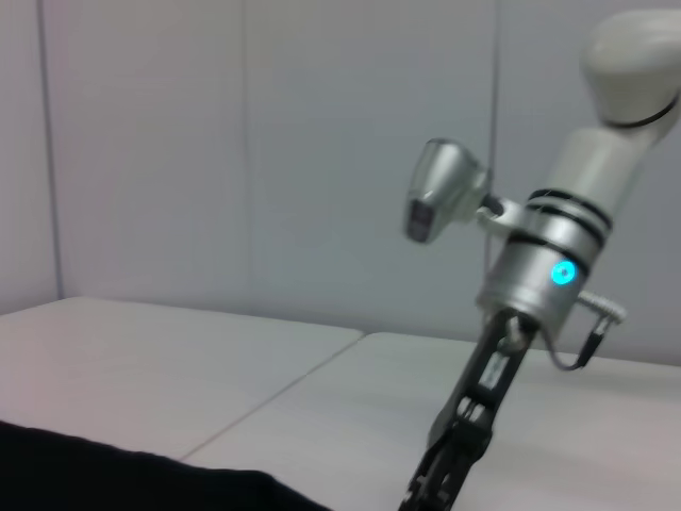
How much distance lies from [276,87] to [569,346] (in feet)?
1.801

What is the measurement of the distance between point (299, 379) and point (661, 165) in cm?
49.6

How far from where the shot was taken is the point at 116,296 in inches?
45.36

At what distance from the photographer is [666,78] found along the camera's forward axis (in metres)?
0.453

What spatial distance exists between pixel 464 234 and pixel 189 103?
474 millimetres

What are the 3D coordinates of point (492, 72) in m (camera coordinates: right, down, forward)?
(0.203, -0.238, 0.834)

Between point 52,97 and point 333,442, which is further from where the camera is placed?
point 52,97

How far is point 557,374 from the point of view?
30.17 inches

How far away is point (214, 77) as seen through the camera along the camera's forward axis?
99.6 centimetres

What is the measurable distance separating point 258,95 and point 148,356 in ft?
1.354

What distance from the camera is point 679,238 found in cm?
77.9

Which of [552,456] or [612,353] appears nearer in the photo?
[552,456]

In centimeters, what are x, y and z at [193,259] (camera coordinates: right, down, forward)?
(-23.4, 0.0, 108.0)

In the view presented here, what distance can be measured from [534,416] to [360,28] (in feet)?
1.826

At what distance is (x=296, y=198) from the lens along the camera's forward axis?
984 mm

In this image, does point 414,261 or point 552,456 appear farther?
point 414,261

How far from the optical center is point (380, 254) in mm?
947

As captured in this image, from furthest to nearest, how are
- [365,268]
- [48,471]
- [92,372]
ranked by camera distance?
[365,268]
[92,372]
[48,471]

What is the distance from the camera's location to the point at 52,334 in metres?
0.942

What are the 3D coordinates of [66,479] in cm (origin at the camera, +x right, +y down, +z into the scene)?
(-21.6, 17.9, 53.0)

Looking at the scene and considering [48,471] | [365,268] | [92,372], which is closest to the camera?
[48,471]

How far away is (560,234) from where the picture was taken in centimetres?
45.5

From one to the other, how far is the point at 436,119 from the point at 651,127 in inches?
16.27
